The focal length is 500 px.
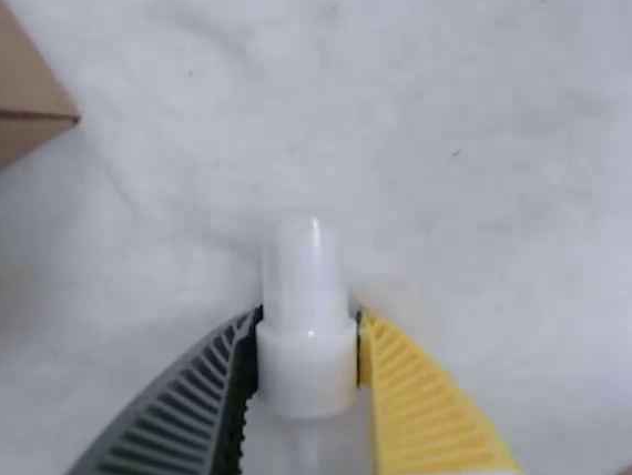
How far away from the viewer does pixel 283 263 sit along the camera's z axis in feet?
0.393

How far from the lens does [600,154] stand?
0.479 feet

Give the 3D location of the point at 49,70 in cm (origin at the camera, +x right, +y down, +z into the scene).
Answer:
(-7.7, -4.8, 14.7)

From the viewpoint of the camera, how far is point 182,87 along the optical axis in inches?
5.72

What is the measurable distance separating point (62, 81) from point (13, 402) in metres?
0.104

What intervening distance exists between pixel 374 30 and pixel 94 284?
11.3 centimetres

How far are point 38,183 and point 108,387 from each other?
0.068 meters

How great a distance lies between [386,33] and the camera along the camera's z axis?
14.1 cm

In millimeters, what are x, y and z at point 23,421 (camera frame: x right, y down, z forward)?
(-96, 61, 165)

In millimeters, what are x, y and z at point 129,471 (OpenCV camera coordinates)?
(-30, 37, 79)

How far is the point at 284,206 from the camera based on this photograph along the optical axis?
0.150 meters

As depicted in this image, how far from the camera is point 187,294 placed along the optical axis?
0.519ft

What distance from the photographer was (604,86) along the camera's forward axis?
0.143m

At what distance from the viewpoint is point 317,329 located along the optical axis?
4.53 inches

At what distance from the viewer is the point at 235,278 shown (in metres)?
0.157

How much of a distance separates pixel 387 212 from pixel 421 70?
0.135 ft

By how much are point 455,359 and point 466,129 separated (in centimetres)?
7.0
